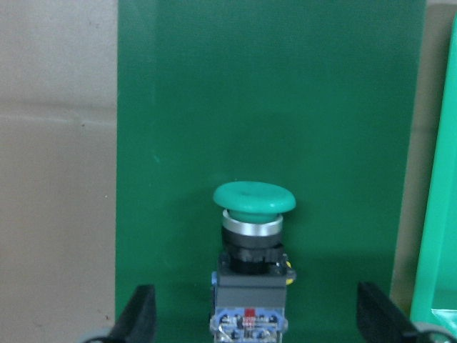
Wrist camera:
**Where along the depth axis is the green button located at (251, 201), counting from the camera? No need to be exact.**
Looks like 14 cm.

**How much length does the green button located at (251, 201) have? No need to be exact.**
Roughly 4 cm.

